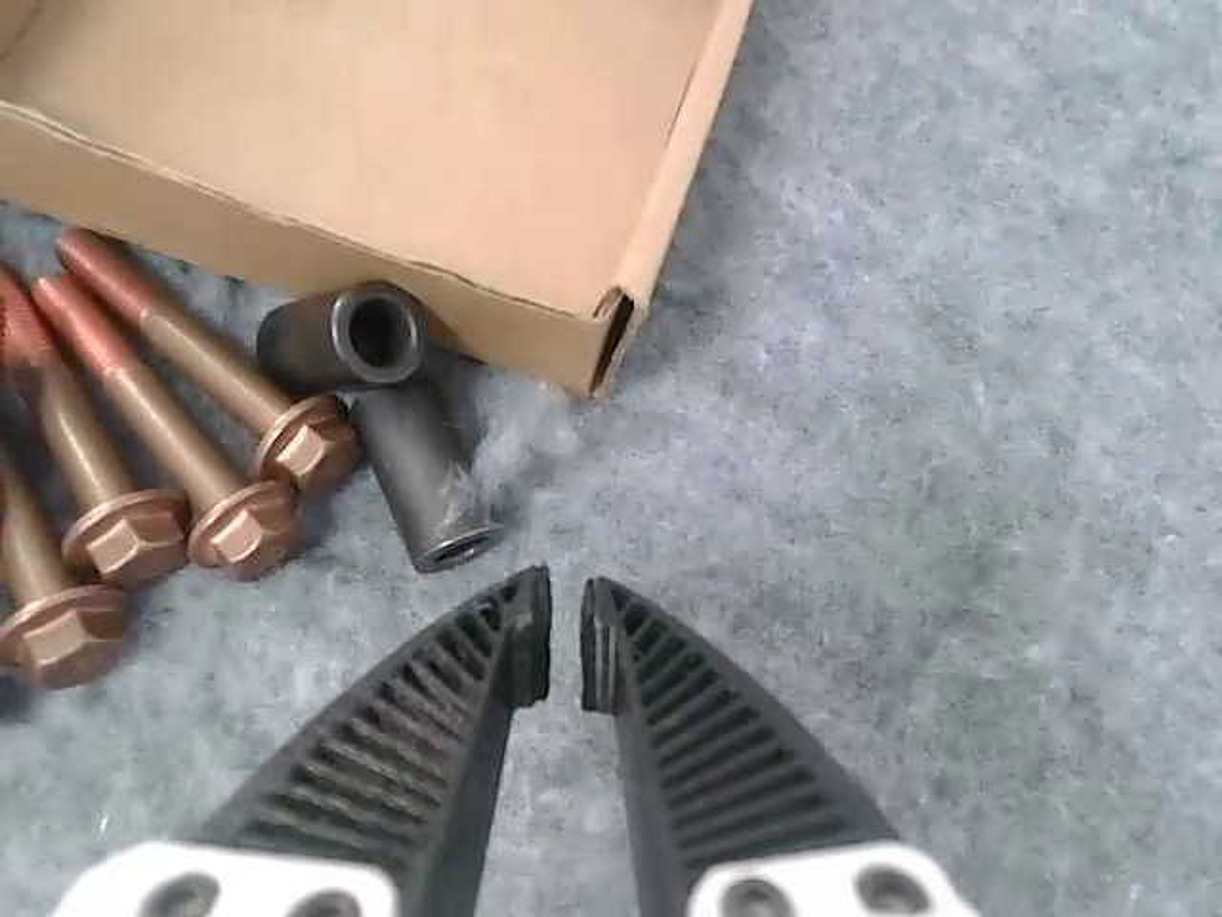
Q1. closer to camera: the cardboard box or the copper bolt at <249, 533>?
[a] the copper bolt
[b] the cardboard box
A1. [a]

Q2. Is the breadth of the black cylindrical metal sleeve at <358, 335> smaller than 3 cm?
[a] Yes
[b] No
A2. [a]

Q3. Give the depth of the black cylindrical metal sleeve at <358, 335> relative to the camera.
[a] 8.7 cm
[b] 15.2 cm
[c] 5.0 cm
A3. [b]

